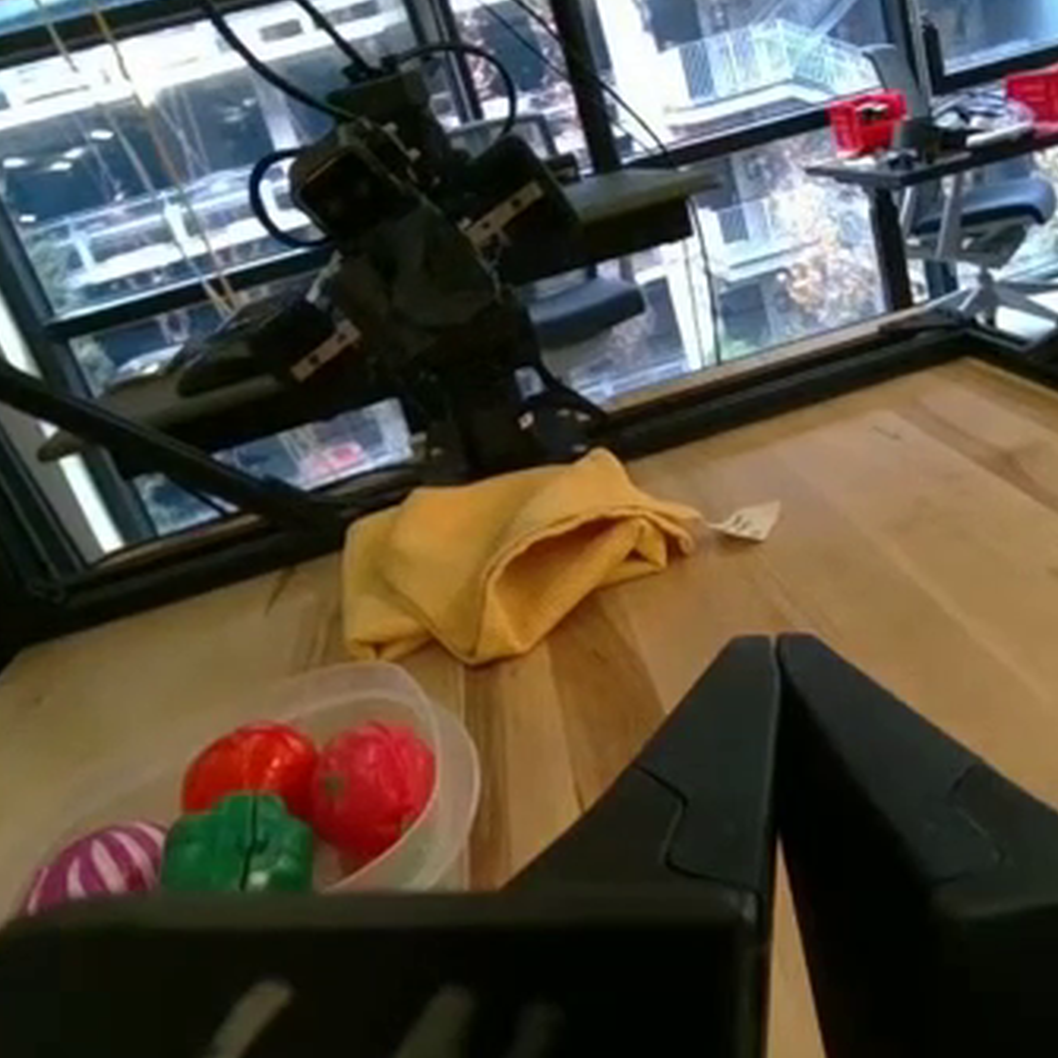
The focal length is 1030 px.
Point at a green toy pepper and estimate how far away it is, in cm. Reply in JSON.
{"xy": [241, 847], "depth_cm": 32.3}
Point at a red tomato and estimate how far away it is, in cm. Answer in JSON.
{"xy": [263, 756], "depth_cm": 37.7}
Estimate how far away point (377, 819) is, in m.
0.37
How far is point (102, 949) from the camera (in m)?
0.04
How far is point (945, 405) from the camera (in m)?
0.71
